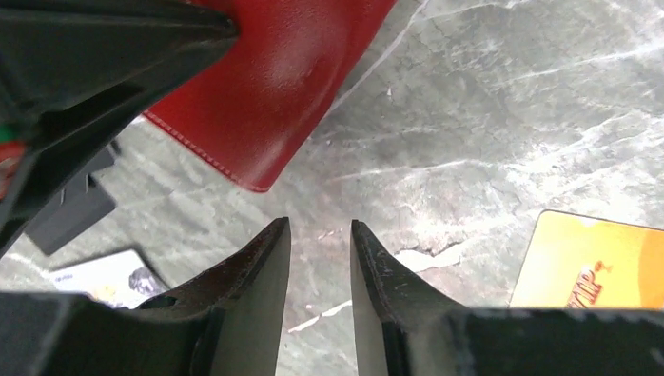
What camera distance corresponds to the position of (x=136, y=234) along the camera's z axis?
231 mm

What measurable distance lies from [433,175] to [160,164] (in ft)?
0.432

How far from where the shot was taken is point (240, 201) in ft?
0.653

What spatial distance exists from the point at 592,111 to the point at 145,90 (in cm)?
14.9

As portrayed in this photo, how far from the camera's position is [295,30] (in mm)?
140

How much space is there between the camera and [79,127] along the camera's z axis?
11.1 cm

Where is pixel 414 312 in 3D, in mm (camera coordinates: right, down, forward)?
(15, 22, 72)

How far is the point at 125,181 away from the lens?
21.5 centimetres

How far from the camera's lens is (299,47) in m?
0.143

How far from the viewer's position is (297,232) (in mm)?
197

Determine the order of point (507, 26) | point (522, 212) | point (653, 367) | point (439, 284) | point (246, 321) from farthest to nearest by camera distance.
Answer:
point (439, 284), point (522, 212), point (507, 26), point (246, 321), point (653, 367)

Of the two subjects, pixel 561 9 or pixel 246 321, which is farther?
pixel 561 9

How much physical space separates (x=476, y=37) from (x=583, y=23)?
0.106ft

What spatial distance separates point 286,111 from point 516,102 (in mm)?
83

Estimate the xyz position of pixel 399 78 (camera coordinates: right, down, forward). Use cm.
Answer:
(2.5, -4.0, 15.1)

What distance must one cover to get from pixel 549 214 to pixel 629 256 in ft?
0.112

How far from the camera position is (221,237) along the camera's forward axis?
0.214 metres

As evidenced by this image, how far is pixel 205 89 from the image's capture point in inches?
6.21

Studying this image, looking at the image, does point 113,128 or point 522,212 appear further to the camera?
point 522,212

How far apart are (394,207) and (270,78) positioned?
0.073 m

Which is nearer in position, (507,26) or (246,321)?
(246,321)

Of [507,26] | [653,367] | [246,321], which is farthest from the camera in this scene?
[507,26]

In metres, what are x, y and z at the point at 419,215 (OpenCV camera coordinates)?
(0.037, 0.012, 0.174)
